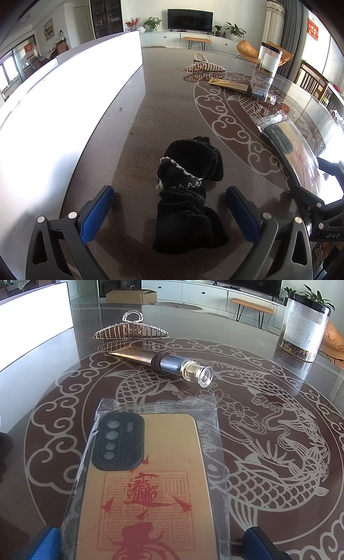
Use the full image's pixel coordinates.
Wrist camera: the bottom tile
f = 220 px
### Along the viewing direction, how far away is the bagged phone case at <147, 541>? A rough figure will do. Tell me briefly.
Close to 8 centimetres.

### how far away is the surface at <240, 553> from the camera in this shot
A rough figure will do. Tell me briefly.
The depth is 10 centimetres.

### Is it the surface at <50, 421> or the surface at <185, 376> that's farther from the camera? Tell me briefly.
Looks like the surface at <185, 376>.

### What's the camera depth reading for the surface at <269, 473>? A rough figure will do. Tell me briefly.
Depth: 15 centimetres.

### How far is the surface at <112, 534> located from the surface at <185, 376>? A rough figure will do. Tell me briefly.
About 16 centimetres, straight-line.

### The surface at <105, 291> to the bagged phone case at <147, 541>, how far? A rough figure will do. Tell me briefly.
roughly 387 centimetres

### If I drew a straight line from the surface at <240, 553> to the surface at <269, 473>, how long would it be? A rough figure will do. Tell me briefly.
Approximately 7 centimetres.

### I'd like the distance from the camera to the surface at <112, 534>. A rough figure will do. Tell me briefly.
Estimated at 8 centimetres.

